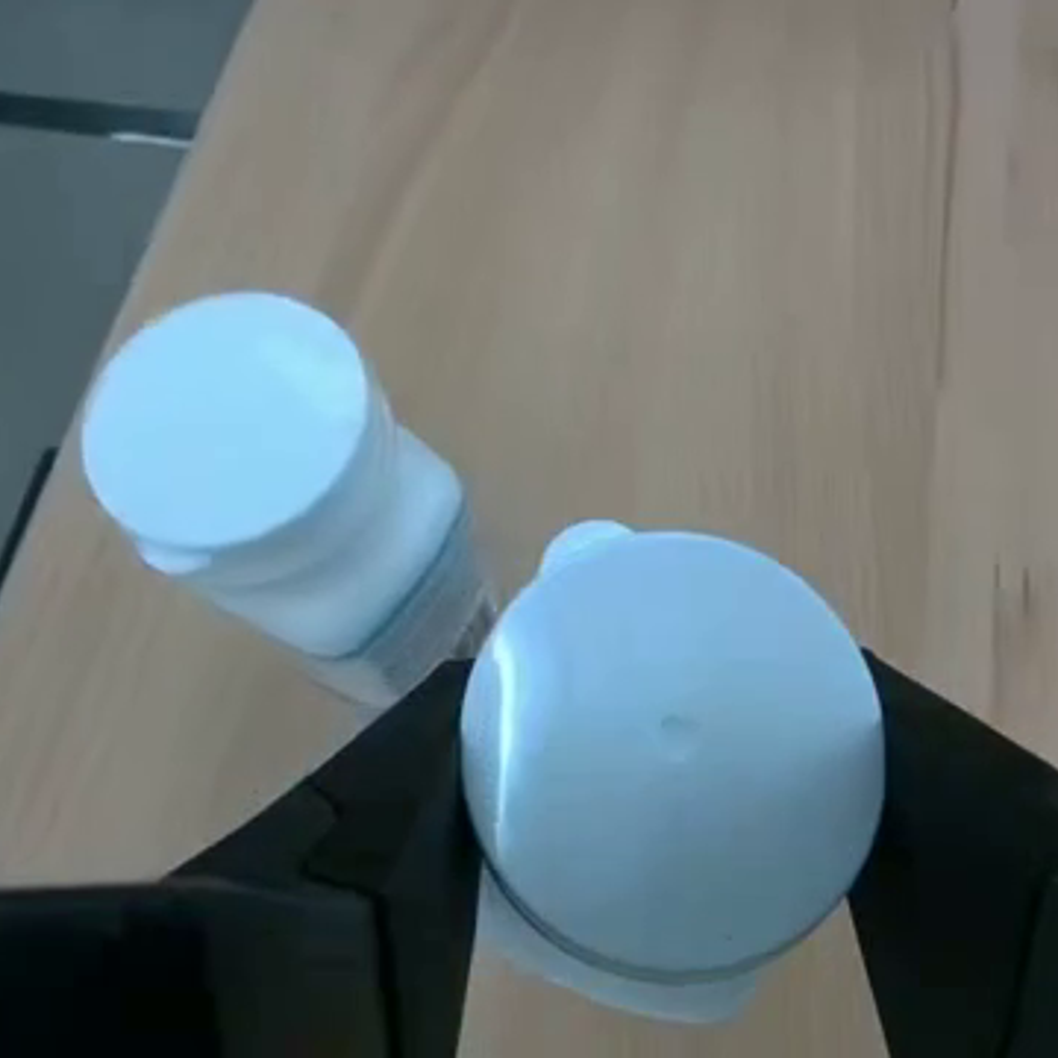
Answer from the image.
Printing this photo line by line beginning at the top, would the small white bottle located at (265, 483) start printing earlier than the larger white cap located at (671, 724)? Yes.
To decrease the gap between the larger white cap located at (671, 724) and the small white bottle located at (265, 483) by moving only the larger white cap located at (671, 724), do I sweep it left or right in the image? Left.
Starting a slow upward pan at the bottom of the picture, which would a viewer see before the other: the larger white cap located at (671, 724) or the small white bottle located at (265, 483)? The larger white cap.
